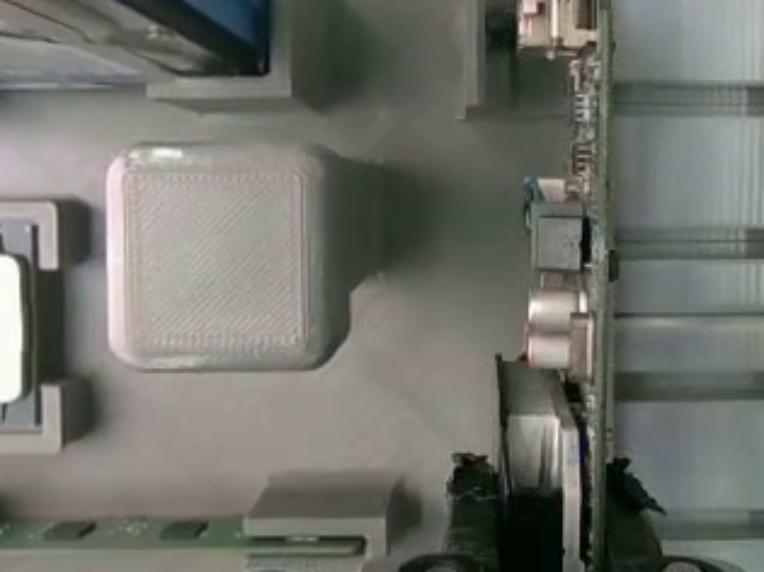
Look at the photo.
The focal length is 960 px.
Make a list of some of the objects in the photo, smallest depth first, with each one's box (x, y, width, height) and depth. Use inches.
gray plastic block: [107, 141, 269, 230], 4.6 in
gray plastic block: [243, 470, 155, 87], 9.7 in

